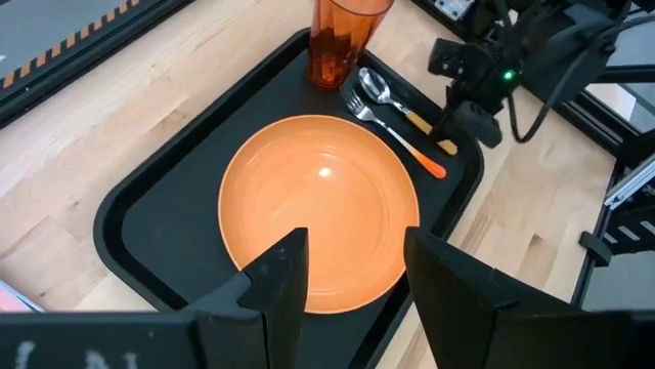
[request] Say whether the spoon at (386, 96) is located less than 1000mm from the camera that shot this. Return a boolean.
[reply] True
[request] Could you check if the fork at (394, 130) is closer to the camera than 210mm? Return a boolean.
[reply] False
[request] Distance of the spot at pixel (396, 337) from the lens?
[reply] 406mm
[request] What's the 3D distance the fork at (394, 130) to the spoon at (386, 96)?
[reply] 55mm
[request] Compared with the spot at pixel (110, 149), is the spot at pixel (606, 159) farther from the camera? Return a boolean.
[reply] True
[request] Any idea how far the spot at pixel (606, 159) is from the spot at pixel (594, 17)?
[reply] 415mm
